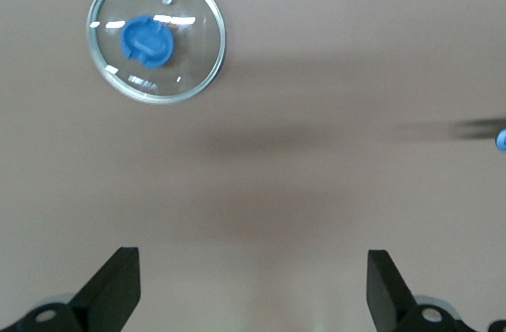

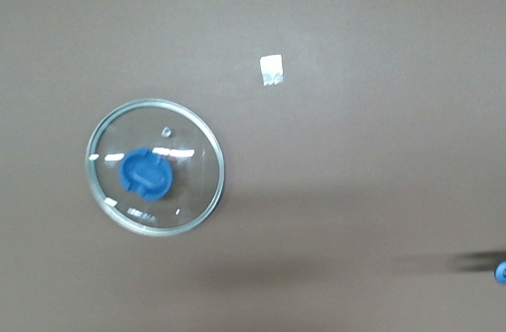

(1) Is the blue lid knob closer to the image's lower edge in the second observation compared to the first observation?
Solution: yes
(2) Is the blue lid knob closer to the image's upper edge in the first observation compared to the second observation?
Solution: yes
